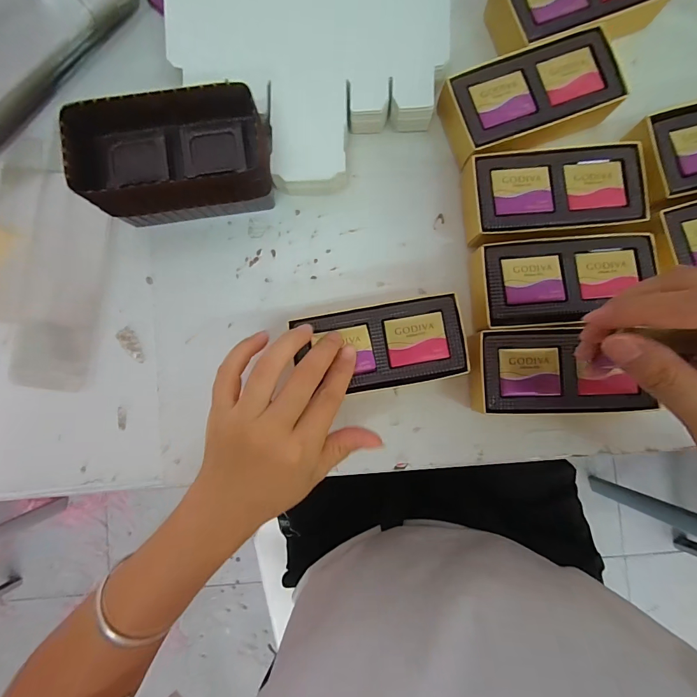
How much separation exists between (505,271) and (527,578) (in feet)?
0.716

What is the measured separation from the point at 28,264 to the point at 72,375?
3.60 inches

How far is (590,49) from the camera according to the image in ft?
0.836

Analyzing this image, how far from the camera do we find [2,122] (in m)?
0.259

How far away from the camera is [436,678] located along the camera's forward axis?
0.188 metres

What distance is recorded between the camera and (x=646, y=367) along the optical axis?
0.158 meters

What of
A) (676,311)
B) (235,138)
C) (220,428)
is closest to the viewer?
(676,311)

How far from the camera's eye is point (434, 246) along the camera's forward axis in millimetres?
278

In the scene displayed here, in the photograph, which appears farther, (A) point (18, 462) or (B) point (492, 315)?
(A) point (18, 462)

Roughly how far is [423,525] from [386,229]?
293mm

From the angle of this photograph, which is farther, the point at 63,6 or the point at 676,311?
the point at 63,6

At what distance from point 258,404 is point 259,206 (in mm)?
156

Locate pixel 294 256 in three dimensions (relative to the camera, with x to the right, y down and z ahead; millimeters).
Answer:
(-41, -69, 277)

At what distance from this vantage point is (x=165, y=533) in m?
0.229

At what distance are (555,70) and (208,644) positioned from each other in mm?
1276

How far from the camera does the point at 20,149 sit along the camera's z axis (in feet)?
0.908

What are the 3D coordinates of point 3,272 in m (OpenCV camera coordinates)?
(-0.259, -0.057, 0.277)

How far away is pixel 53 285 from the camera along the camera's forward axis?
27.8cm

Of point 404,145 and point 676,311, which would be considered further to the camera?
point 404,145

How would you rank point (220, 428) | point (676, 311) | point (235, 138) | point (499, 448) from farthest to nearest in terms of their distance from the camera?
point (499, 448)
point (235, 138)
point (220, 428)
point (676, 311)

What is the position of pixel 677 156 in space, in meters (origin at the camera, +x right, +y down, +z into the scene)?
(0.221, -0.129, 0.248)

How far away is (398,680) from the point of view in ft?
0.621

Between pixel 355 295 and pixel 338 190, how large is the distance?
8.0cm
